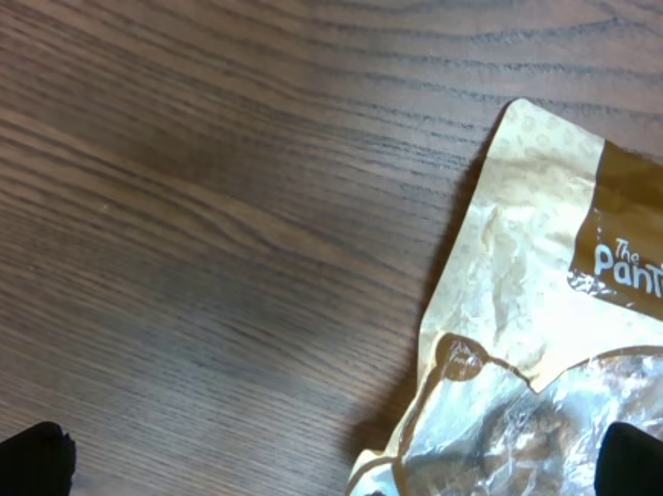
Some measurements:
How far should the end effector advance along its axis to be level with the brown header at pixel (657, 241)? Roughly 11.2 cm
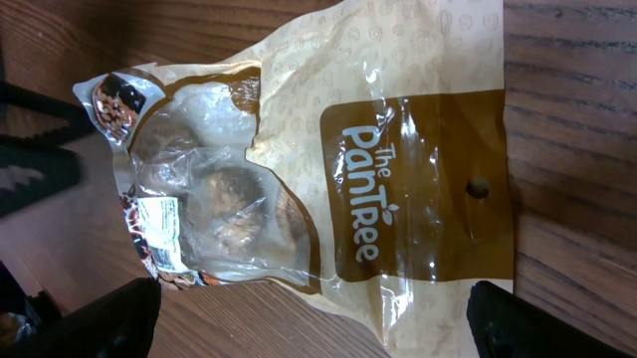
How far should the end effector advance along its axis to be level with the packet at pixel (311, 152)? Roughly 5.3 cm
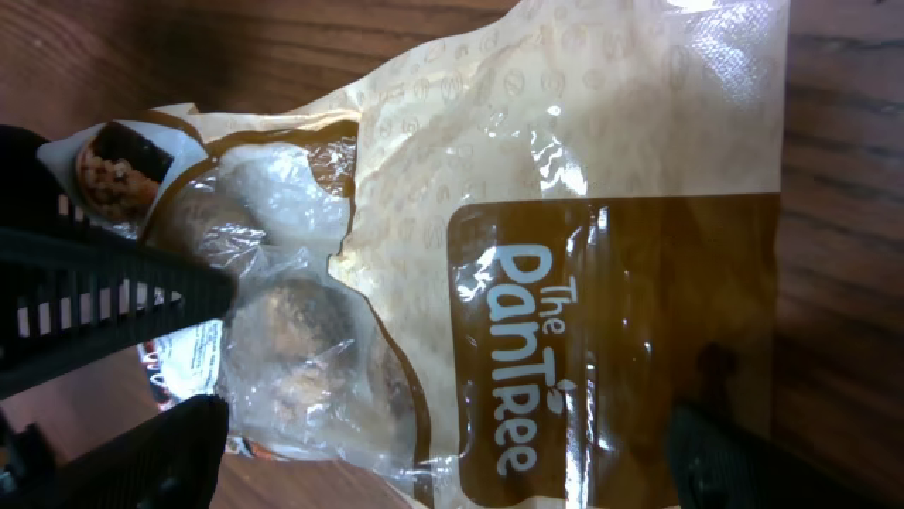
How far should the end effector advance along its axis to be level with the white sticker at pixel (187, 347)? Roughly 6.4 cm
